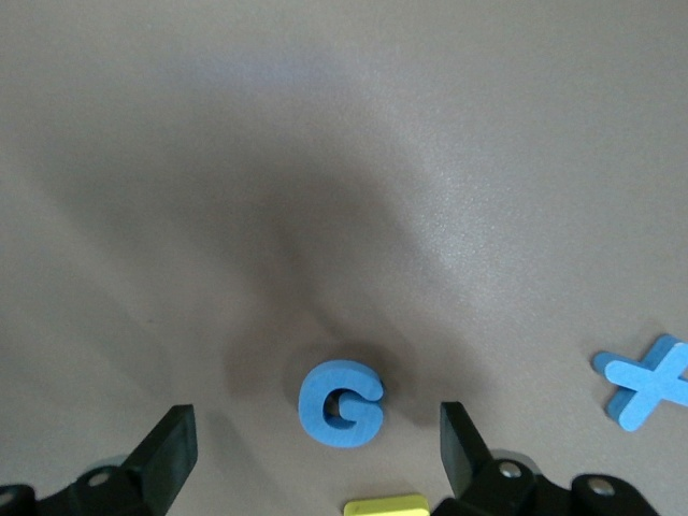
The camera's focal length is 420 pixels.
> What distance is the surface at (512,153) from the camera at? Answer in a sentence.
That's 5.5 inches.
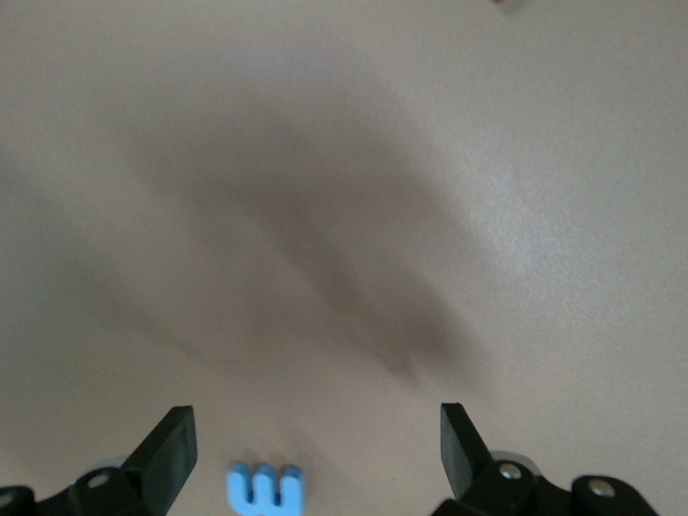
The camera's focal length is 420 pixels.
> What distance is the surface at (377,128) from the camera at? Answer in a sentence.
That's 6.7 inches.
